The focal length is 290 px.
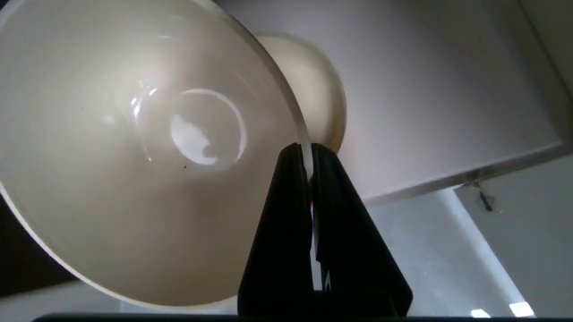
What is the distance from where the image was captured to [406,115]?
0.712ft

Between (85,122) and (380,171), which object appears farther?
(380,171)

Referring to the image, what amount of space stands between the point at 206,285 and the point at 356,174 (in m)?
0.131

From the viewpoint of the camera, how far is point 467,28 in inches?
8.38

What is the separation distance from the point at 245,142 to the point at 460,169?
0.147m

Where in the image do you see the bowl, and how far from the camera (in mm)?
(161,152), 181 mm

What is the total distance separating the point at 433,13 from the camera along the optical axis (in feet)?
0.734

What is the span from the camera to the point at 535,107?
0.620 ft

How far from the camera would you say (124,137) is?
0.173 m

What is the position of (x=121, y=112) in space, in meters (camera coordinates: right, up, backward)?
(-0.093, 0.027, -0.169)

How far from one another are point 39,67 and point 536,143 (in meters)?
0.277

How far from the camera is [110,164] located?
170 millimetres

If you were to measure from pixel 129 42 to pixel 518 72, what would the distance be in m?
0.239

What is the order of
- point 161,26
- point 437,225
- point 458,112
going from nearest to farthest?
point 161,26
point 458,112
point 437,225

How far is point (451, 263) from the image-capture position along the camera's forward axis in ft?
1.759

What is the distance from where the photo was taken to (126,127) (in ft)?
0.567

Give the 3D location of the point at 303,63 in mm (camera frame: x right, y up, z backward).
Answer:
(16, 81, -251)

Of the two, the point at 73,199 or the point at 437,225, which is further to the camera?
the point at 437,225
